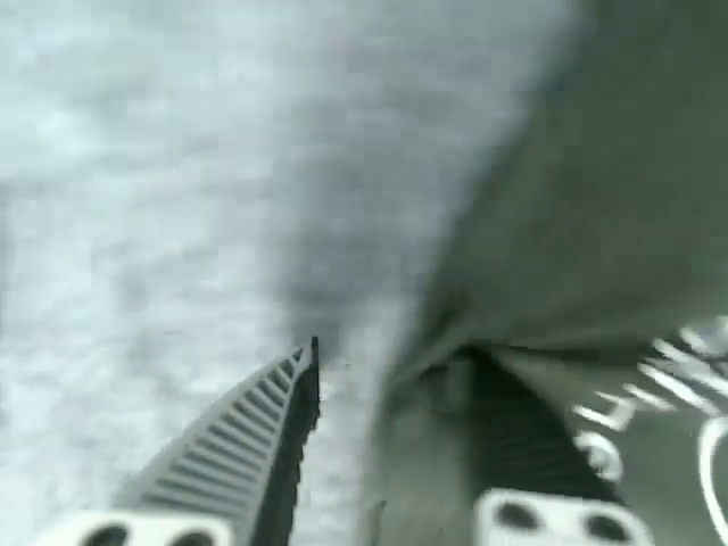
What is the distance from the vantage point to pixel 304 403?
11.4cm

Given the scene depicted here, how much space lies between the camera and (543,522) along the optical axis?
71 millimetres

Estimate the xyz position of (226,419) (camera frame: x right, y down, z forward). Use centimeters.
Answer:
(-2.4, 2.8, 9.9)

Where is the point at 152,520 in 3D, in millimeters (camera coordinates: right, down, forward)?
(-28, 35, 73)

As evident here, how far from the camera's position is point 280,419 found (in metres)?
0.100

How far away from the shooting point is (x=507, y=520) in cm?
7.4

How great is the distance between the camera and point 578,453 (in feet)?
0.292

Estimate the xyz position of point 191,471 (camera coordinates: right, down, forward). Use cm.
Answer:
(-2.7, 3.3, 8.6)

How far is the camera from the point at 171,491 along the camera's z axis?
8.2 cm

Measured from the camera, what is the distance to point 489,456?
0.089 m

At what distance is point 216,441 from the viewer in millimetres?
93

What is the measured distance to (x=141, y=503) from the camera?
7.9 centimetres
